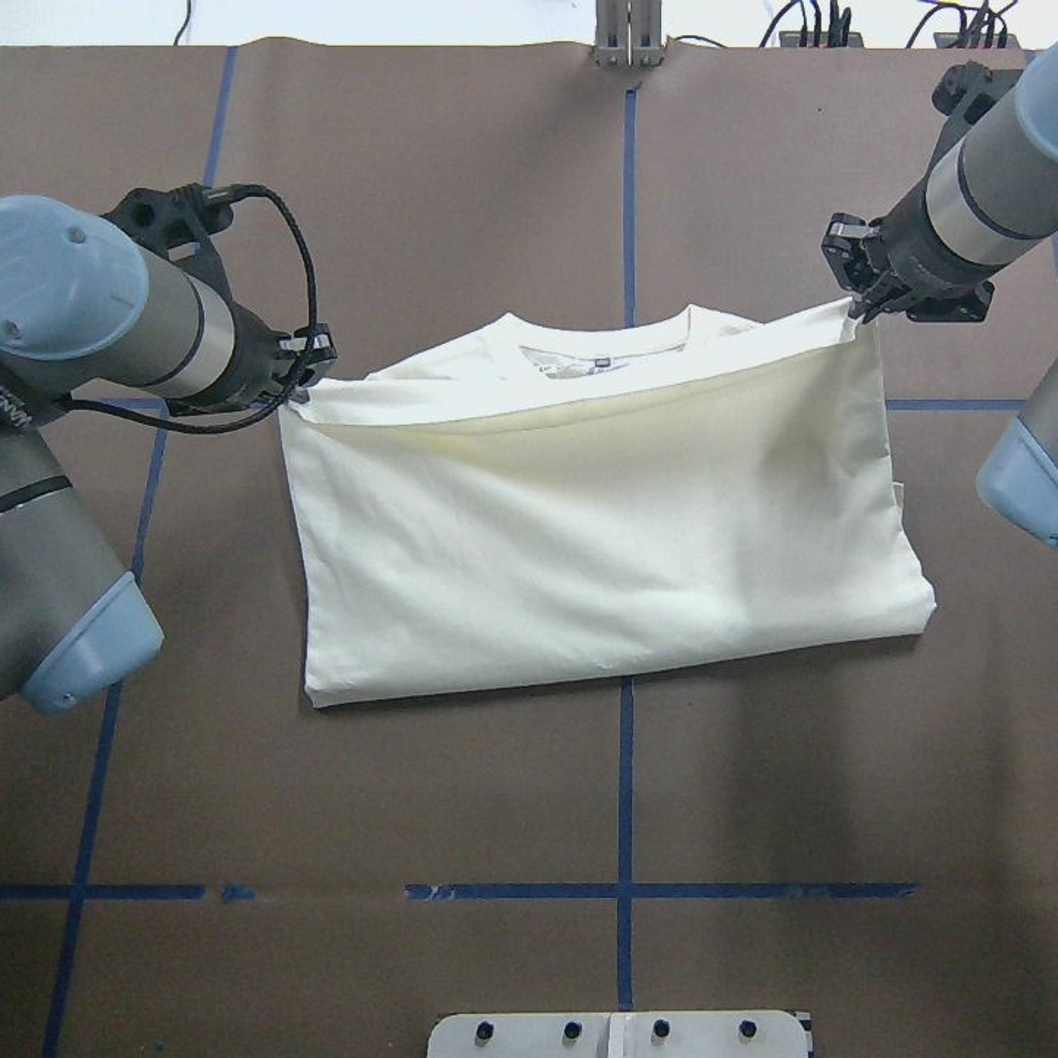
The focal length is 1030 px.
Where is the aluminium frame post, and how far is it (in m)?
(628, 33), 0.990 m
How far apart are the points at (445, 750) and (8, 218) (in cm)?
46.5
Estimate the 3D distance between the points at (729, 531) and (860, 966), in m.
0.34
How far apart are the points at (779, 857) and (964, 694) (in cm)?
19.7
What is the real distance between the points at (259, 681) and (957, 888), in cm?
55.7
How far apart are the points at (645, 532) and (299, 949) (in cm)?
40.3
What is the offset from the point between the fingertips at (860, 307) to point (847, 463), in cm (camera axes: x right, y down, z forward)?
0.1, 11.7, 5.7
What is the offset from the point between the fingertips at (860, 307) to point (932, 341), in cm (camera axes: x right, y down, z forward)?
9.2, 0.2, 13.4
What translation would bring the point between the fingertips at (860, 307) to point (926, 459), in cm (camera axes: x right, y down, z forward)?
7.6, 11.1, 9.3
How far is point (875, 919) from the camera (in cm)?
75.4
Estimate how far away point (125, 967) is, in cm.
73.3
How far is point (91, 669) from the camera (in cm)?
53.5
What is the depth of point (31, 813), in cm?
76.7
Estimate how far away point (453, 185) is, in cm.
98.0
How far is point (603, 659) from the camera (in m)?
0.80
